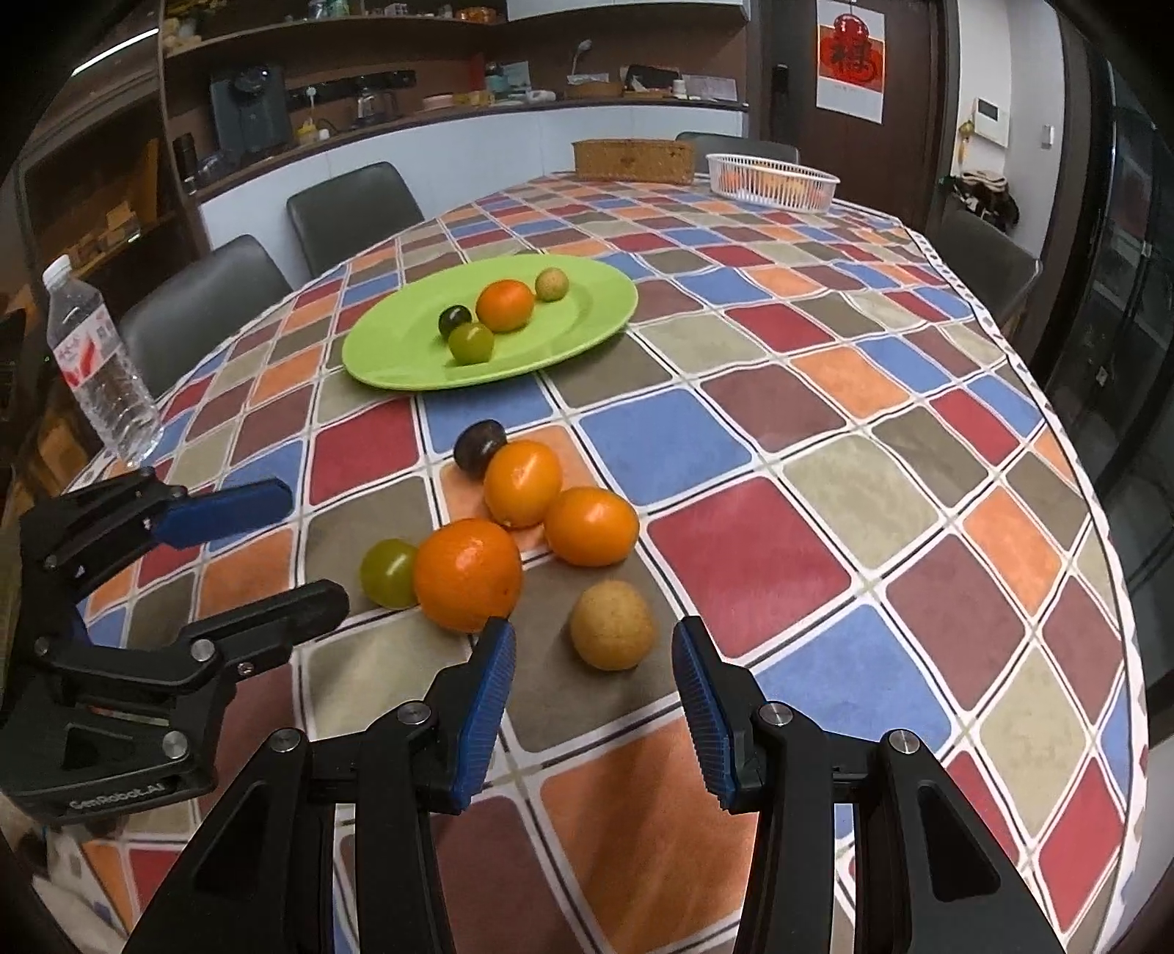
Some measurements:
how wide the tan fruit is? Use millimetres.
approximately 27 mm
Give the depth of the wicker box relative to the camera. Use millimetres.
approximately 739 mm
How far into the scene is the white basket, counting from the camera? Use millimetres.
approximately 608 mm
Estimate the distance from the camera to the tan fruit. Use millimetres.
approximately 134 mm
